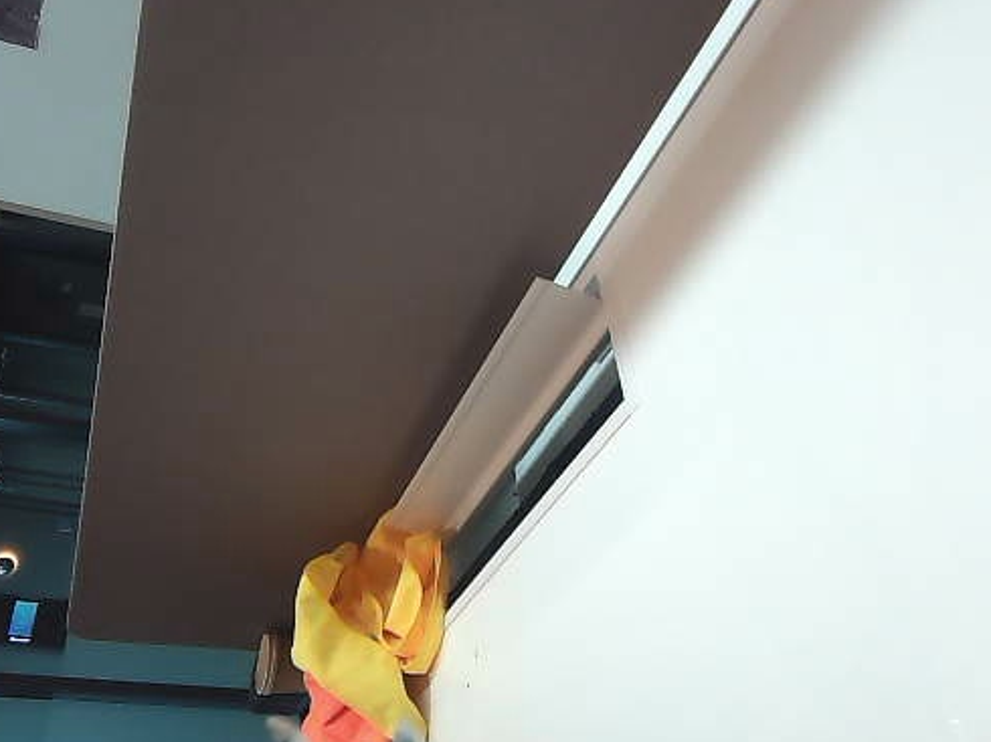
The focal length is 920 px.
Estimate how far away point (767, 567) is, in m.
0.464
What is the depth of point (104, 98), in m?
2.116
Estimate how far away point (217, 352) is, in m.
0.743
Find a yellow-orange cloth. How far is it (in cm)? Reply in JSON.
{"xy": [369, 603], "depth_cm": 94.0}
